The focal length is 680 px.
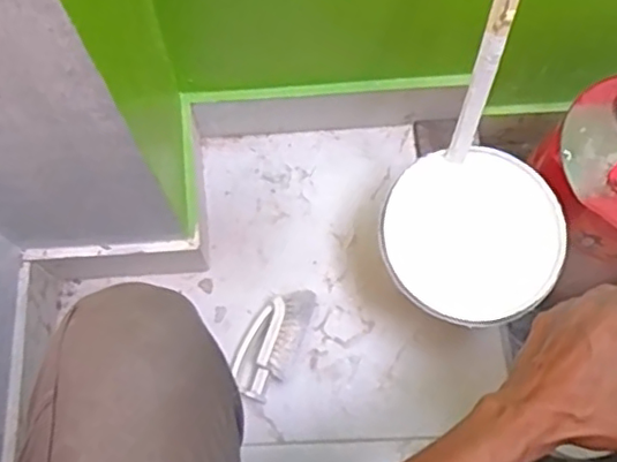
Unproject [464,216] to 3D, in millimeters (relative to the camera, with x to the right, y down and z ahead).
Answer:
(144, -15, 645)

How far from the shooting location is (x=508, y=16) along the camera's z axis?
1.633ft

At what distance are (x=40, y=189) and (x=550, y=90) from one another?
0.570 meters

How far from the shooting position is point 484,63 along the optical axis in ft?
1.776

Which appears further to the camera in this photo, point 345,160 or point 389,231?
point 345,160

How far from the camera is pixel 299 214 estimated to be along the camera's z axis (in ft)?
2.580

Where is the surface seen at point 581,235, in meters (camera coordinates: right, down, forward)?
(0.261, 0.003, 0.673)

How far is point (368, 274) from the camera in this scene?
766mm

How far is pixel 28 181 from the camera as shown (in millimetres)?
497

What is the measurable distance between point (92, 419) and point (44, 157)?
0.184 m

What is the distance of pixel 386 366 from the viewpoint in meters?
0.735

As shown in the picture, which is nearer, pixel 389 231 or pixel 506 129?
pixel 389 231

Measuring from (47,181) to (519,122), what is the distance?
57.6 centimetres

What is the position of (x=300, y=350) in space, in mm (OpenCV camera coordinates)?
(-10, 128, 734)

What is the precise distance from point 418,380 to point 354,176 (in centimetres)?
23.9

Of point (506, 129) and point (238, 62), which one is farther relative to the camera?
point (506, 129)

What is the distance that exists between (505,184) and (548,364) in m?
0.220

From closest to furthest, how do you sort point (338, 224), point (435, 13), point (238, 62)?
point (435, 13) < point (238, 62) < point (338, 224)

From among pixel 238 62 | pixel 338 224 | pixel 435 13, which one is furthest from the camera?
pixel 338 224

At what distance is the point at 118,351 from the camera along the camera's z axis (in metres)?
0.401

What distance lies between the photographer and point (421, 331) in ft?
2.425

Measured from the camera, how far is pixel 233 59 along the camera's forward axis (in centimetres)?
69.3

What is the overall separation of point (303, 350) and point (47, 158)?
1.221ft
